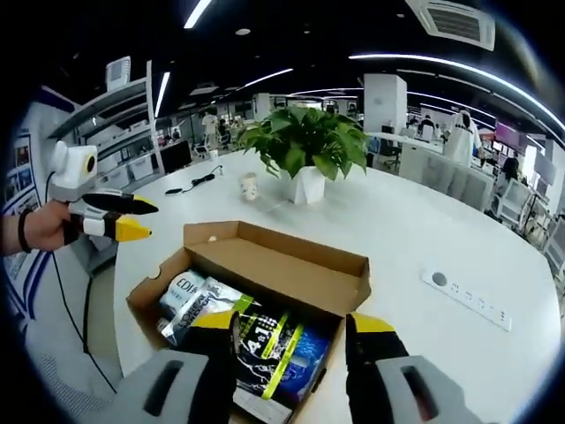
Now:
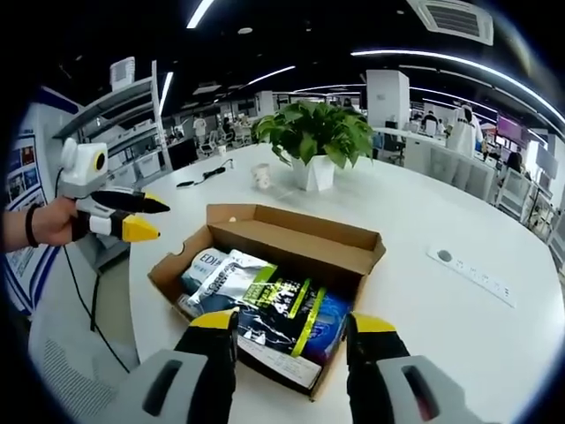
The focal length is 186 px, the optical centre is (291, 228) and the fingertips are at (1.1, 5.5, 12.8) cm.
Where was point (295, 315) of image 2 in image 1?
[268, 356]
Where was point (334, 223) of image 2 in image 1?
[319, 246]
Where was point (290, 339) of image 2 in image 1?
[262, 380]
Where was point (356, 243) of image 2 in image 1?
[342, 268]
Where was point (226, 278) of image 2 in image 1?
[199, 310]
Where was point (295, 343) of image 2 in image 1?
[266, 385]
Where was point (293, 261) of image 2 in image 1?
[271, 293]
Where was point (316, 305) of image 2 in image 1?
[291, 345]
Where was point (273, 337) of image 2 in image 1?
[244, 378]
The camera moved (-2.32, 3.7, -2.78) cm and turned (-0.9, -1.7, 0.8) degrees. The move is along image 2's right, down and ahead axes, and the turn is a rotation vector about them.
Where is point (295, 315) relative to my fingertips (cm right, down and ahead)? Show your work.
Match in image 1: (268, 356)
Lens distortion: too large to triangulate
Depth by eye ≈ 20.1 cm
Right of the camera ≈ 0.5 cm
Down from the camera ≈ 10.3 cm
Offset = (right, down, depth) − fingertips = (0.5, 10.3, 20.1) − (1.1, 5.5, 12.8) = (-0.6, 4.8, 7.3) cm
Between the fingers? no
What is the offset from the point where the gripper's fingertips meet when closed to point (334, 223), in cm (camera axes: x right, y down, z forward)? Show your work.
Match in image 1: (319, 246)
Lens distortion: small
With the camera's turn undone = (319, 246) rotated by (0.9, 1.7, -0.8) degrees = (325, 243)
Disparity in y = 243 − 223 = 20 px
Pixels from centre = 243 − 228 = 15 px
Depth = (focal length × move down − pixels from centre × move ahead) ÷ disparity = (186 × 3.7 − 15 × (-2.78)) ÷ 20 = (688.2 − (-41.7)) ÷ 20 = 729.9 ÷ 20 = 36.5 cm
Right of the camera ≈ 8.5 cm
Down from the camera ≈ -0.8 cm
Offset = (right, down, depth) − fingertips = (8.5, -0.8, 36.5) − (1.1, 5.5, 12.8) = (7.4, -6.3, 23.7) cm
Between the fingers? no
